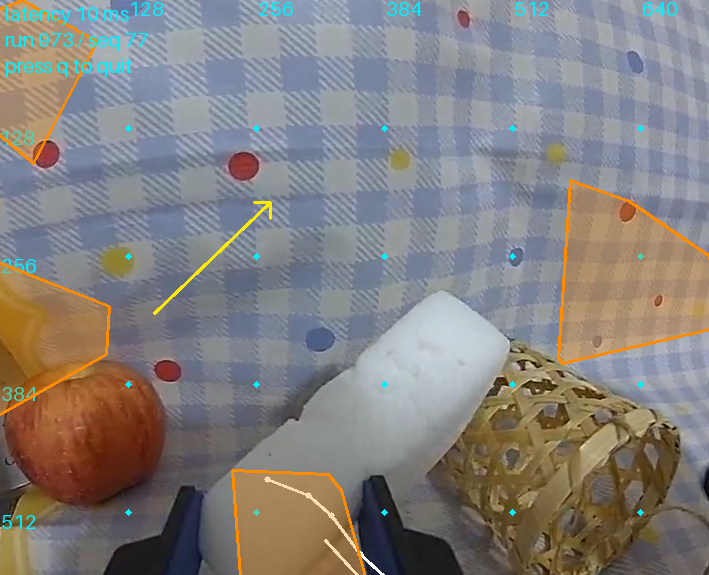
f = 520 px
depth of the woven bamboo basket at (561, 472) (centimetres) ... 16.2
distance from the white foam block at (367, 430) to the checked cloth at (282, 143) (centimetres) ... 13.8
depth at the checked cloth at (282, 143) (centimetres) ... 21.5
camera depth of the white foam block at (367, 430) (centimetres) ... 12.1
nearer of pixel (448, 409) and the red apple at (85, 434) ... pixel (448, 409)
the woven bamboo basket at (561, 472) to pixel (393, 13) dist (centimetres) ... 19.9
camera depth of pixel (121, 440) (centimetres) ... 21.0
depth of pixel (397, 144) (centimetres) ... 23.4
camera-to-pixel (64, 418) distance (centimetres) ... 19.8
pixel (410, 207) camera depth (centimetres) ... 25.0
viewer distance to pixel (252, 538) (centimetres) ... 10.4
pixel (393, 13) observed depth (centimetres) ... 21.3
